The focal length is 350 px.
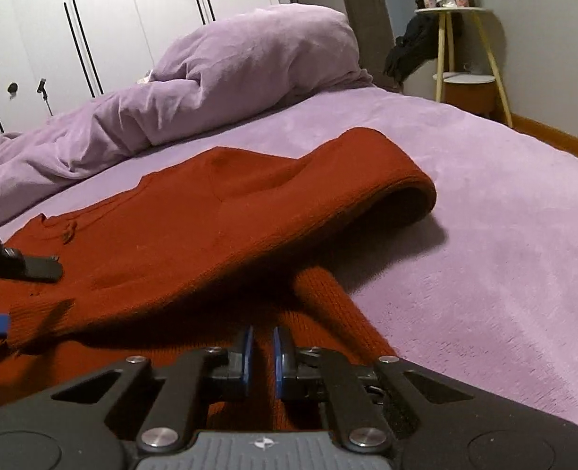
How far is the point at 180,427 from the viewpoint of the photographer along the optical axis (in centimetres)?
5.6

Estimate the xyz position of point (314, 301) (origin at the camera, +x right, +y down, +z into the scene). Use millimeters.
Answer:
(10, 26, 134)

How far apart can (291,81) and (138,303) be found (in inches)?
20.90

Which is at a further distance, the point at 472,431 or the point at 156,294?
the point at 156,294

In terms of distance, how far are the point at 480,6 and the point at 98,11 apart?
2220mm

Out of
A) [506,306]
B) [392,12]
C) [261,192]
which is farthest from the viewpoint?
[392,12]

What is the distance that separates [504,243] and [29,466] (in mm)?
196

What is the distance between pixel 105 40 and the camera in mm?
1676

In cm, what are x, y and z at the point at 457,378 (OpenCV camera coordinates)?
(5.9, 4.8, 10.3)

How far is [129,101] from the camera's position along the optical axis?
1.831 ft

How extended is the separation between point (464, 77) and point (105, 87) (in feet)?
6.888

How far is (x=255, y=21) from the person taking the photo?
0.539 metres

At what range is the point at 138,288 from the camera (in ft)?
0.510

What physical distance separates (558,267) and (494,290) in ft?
0.132

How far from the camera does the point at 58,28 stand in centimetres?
153.5

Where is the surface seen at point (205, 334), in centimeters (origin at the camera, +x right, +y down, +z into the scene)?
(-3.5, 4.2, 14.1)

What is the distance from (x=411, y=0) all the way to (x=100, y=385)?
291.3cm

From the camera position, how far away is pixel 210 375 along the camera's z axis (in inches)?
3.47

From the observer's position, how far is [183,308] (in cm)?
14.7

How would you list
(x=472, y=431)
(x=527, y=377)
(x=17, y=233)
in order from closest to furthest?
(x=472, y=431), (x=527, y=377), (x=17, y=233)

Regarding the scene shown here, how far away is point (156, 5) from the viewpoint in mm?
1657

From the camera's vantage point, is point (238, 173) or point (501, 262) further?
point (238, 173)
